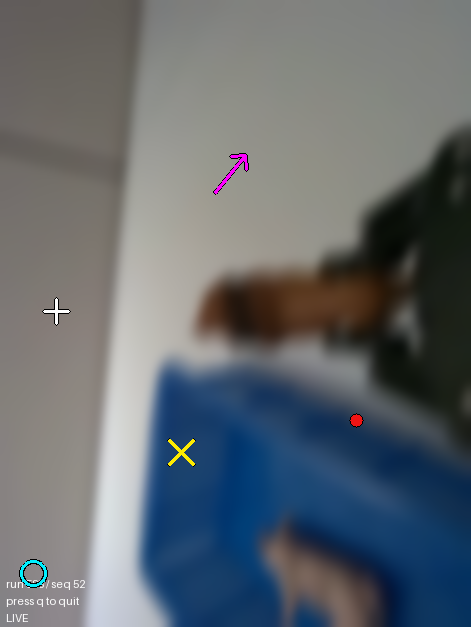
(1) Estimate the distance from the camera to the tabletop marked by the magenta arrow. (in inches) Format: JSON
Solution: {"answer_in": 12.8}
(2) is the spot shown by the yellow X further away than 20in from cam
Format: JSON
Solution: {"answer": false}
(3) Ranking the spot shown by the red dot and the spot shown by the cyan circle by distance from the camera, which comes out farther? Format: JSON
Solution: {"answer": "spot shown by the cyan circle"}
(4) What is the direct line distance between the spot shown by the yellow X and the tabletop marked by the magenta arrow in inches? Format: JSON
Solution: {"answer_in": 9.8}
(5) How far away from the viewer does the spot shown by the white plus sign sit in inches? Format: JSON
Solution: {"answer_in": 19.1}
